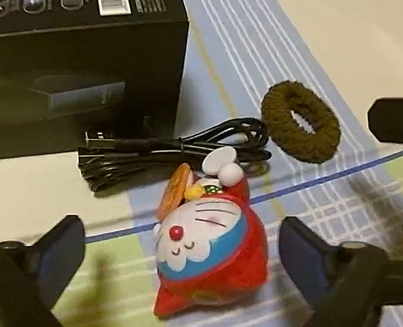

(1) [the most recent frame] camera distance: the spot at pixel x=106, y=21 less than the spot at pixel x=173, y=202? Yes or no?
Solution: Yes.
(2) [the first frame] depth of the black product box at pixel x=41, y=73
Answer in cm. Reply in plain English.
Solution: The photo places the black product box at pixel x=41, y=73 at a depth of 17.3cm.
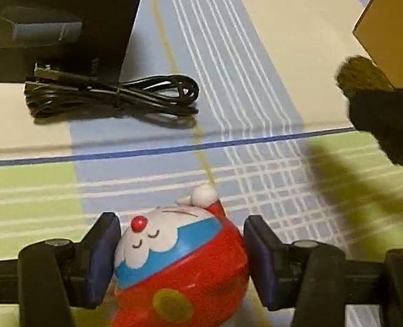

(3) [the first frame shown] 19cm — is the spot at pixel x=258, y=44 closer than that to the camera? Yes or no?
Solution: No.
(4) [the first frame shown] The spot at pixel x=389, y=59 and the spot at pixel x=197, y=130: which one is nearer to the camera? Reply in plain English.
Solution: Of the two, the spot at pixel x=389, y=59 and the spot at pixel x=197, y=130, the one nearest the camera is the spot at pixel x=197, y=130.
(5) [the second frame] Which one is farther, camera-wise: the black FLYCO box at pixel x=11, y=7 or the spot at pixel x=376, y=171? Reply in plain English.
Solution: Between the spot at pixel x=376, y=171 and the black FLYCO box at pixel x=11, y=7, the one that lies farther from the camera is the spot at pixel x=376, y=171.
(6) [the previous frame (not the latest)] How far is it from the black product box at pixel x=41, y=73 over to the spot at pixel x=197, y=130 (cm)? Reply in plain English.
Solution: distance from the black product box at pixel x=41, y=73 to the spot at pixel x=197, y=130 is roughly 9.5cm
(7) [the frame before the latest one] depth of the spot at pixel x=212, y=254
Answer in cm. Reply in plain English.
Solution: The scene depth at the spot at pixel x=212, y=254 is 15.8cm.
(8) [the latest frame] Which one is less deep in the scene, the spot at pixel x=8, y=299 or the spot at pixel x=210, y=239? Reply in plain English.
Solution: Of the two, the spot at pixel x=8, y=299 and the spot at pixel x=210, y=239, the one nearest the camera is the spot at pixel x=8, y=299.
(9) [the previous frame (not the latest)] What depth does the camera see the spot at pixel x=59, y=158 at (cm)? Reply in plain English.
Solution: The distance between the lens and the spot at pixel x=59, y=158 is 21.8cm.
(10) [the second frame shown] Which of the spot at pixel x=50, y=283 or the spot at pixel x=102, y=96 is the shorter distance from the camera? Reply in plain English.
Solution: Between the spot at pixel x=50, y=283 and the spot at pixel x=102, y=96, the one that comes first in depth is the spot at pixel x=50, y=283.
